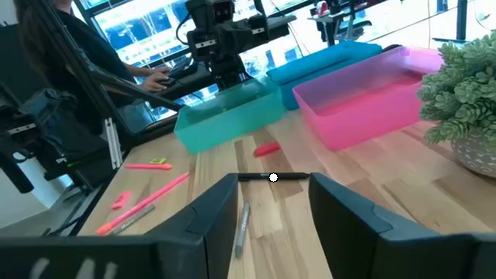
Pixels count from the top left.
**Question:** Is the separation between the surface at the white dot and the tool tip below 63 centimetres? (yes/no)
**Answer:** Yes

